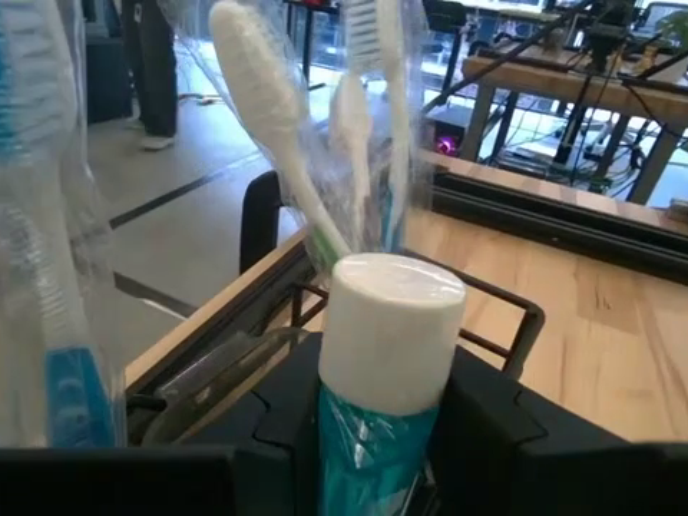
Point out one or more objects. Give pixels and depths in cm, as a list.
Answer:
- white-capped toothpaste tube (393,310): 7.1 cm

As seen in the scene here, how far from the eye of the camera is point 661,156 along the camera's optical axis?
146.2 centimetres

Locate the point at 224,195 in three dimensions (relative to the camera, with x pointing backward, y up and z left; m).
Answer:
(-2.391, 0.323, 0.620)

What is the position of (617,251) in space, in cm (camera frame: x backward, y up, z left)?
(-41.9, 0.6, -24.4)

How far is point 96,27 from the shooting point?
3.15 metres

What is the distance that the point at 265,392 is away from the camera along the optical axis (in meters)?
0.07

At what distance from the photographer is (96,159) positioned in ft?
8.37

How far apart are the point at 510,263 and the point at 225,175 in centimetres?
240.4

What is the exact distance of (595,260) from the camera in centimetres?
42.6

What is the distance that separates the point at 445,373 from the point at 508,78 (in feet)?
5.48

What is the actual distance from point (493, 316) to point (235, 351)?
0.18m

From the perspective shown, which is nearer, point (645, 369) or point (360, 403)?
point (360, 403)

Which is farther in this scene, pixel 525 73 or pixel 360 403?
pixel 525 73

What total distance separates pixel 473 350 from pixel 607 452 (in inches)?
10.42

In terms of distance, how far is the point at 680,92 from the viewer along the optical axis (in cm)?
141.4

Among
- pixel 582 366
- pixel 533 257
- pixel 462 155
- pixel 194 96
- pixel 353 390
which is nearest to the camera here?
pixel 353 390

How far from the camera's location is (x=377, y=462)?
77 millimetres

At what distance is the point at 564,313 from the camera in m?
0.35
